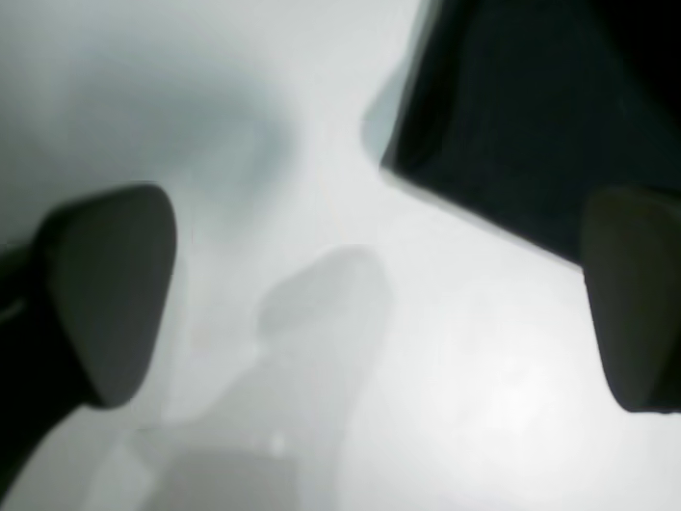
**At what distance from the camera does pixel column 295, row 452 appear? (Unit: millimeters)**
about 159 mm

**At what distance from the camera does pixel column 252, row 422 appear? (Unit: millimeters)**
about 155 mm

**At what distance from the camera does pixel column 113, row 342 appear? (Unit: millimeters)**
about 81 mm

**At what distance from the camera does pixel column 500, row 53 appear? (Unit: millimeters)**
about 177 mm

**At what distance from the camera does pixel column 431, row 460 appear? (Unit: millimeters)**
about 172 mm

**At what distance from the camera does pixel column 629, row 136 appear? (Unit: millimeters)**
about 206 mm

